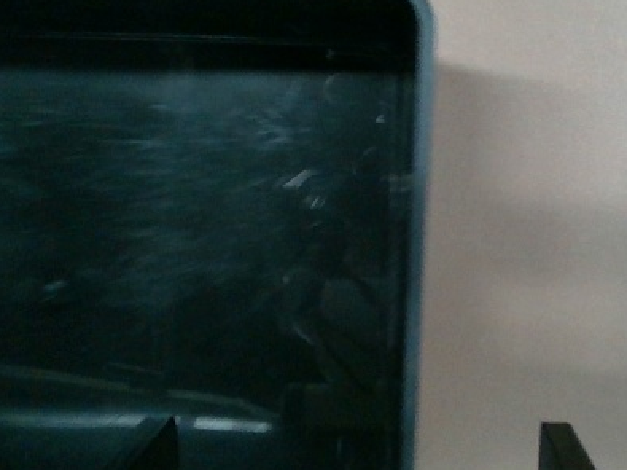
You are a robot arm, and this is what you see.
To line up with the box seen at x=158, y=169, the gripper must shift left.
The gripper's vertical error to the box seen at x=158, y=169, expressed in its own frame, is 2.6 inches up.
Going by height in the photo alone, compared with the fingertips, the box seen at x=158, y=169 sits higher.
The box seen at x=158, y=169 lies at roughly 10.4 inches from the camera.
